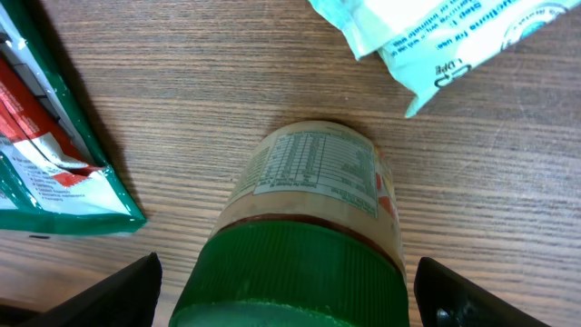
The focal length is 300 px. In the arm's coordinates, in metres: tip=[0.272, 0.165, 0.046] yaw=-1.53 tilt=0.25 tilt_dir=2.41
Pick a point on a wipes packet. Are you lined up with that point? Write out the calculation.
Wipes packet: at (432, 36)
Going straight down, the gripper lands at: (309, 167)
Error right in the picture ≈ 0.032 m
Error up in the picture ≈ 0.067 m
Picture right, in the arm's axes = (cos(yaw), sin(yaw)) = (cos(-1.53), sin(-1.53)) = (0.041, -0.999)
Picture up, in the arm's axes = (-sin(yaw), cos(yaw)) = (0.999, 0.041)
Move = error right × picture right + error up × picture up = 0.032 × (0.041, -0.999) + 0.067 × (0.999, 0.041) = (0.068, -0.029) m
New position = tip + move = (0.272, 0.165) + (0.068, -0.029) = (0.340, 0.136) m
Distance to move = √(0.068² + (-0.029)²) = 0.074 m
Lined up (within 0.02 m)? 0.074 ≥ 0.02, so no
